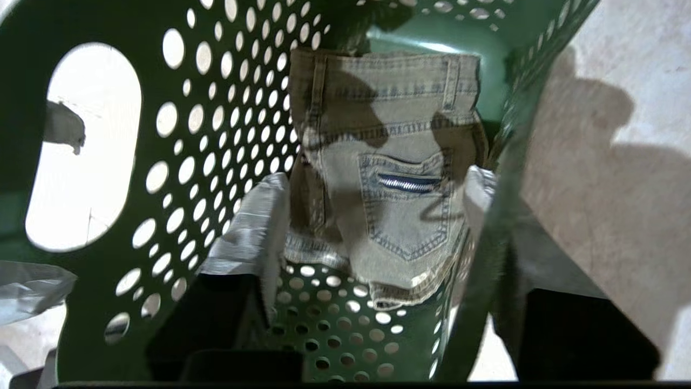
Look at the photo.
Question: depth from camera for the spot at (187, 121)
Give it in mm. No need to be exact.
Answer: 177 millimeters

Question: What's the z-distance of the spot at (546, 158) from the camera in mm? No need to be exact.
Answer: 359 millimeters

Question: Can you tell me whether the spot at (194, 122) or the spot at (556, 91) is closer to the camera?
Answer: The spot at (194, 122)

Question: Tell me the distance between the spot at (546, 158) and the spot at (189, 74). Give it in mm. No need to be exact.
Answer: 346 millimeters

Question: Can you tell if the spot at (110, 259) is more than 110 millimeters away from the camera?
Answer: Yep

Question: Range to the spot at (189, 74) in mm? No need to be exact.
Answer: 171 millimeters

